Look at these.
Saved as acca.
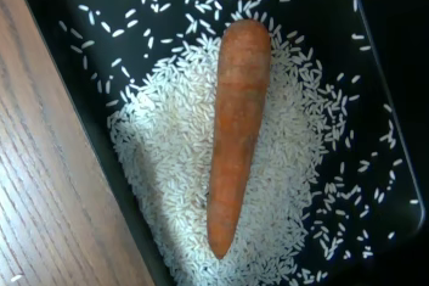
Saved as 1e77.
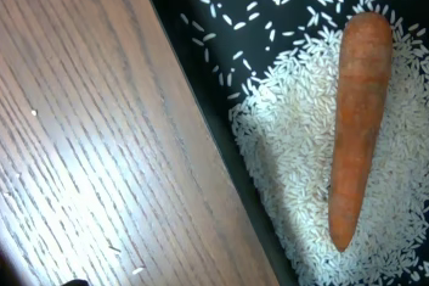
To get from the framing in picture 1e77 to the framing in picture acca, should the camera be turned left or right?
right

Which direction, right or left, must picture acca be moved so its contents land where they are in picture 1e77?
right

